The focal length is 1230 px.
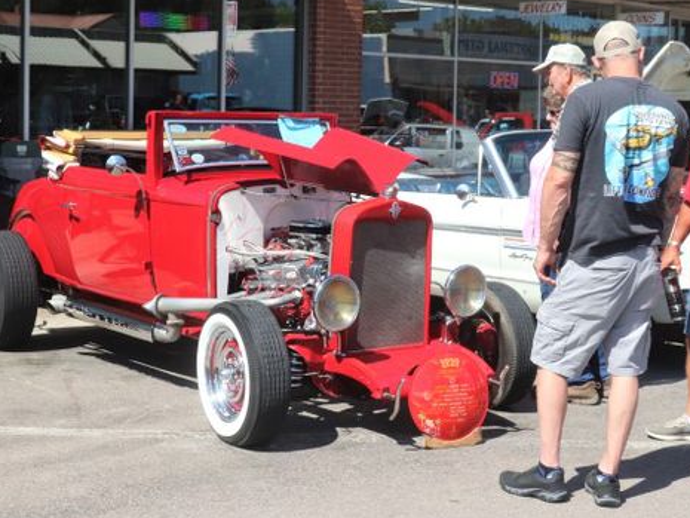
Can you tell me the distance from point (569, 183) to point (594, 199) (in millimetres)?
146

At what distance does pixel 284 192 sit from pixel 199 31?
7.59 m

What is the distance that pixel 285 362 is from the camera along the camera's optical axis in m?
5.71

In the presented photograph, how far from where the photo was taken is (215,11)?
46.1 ft

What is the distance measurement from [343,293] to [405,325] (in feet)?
1.88

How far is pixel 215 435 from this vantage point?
20.1 feet

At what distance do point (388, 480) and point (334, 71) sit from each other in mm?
9310

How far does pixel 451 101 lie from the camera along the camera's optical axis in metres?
17.1

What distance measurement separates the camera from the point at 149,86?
13686mm

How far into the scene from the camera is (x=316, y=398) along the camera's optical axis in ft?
22.5

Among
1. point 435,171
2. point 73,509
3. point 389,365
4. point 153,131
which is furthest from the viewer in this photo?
point 435,171

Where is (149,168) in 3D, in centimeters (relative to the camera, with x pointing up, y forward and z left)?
(53, 718, 114)

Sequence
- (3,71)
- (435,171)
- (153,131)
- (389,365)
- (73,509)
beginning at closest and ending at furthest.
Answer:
(73,509) → (389,365) → (153,131) → (435,171) → (3,71)

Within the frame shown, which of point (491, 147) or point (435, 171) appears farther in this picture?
point (435, 171)

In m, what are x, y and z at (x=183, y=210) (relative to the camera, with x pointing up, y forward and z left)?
(0.27, 6.84, 0.90)

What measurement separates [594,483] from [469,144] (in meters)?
9.21

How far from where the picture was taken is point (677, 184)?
5.18m

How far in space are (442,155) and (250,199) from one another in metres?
7.35

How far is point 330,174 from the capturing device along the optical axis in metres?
6.64

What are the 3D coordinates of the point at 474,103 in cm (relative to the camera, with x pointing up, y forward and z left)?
(222, 1746, -184)

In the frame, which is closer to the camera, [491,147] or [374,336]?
[374,336]

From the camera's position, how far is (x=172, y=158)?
23.5ft

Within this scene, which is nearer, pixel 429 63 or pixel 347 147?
pixel 347 147
